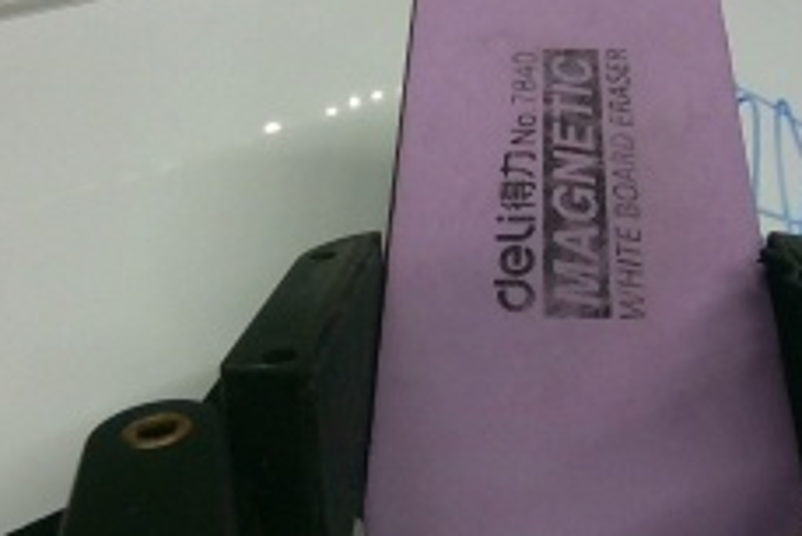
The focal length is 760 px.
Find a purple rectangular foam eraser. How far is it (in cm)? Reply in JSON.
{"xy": [586, 467], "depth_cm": 8.6}
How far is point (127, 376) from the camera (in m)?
0.148
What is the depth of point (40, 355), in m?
0.148
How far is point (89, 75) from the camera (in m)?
0.189
